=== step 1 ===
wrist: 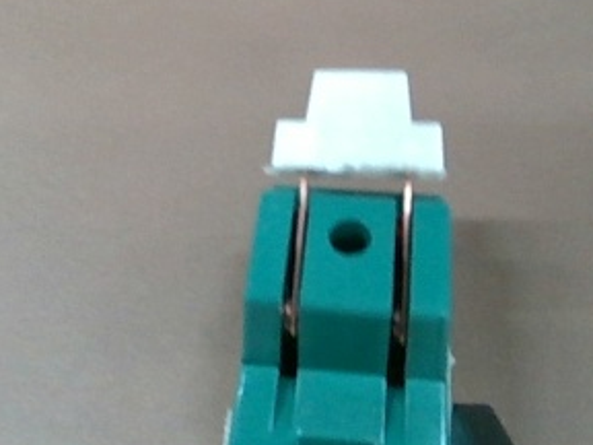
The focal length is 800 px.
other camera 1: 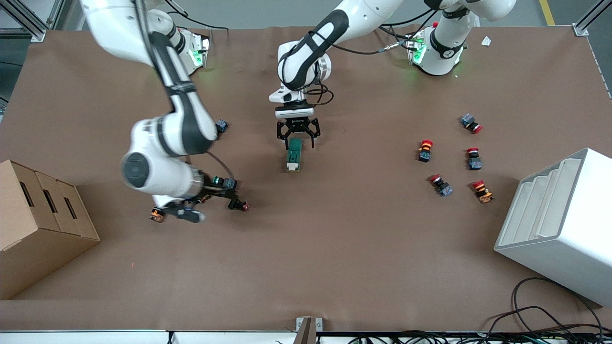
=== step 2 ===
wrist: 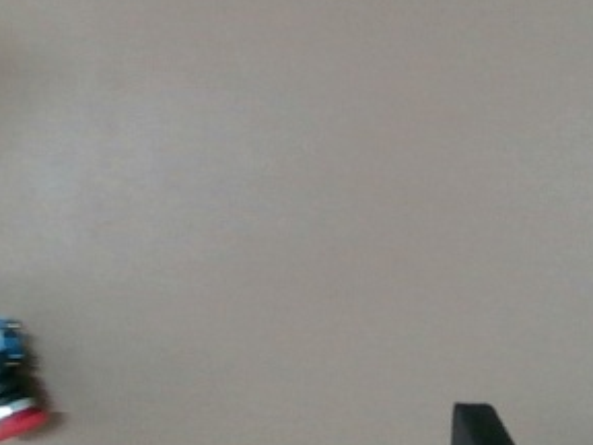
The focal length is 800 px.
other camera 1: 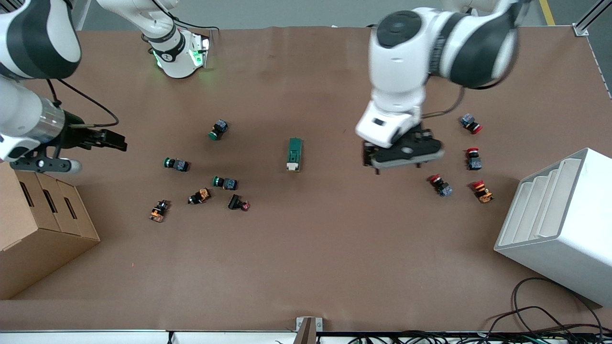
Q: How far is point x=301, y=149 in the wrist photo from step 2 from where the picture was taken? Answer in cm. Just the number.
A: 53.5
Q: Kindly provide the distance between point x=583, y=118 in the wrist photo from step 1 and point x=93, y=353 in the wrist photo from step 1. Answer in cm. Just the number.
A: 15.9
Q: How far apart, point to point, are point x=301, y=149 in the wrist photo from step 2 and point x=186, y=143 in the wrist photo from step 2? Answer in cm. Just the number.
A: 8.1
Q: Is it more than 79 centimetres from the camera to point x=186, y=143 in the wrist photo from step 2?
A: nope
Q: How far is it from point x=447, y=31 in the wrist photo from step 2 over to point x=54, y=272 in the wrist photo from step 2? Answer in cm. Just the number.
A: 31.7
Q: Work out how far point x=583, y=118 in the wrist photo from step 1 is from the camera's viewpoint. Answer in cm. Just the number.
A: 24.5
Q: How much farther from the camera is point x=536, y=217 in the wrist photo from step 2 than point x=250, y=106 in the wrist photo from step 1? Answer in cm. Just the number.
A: 25.6
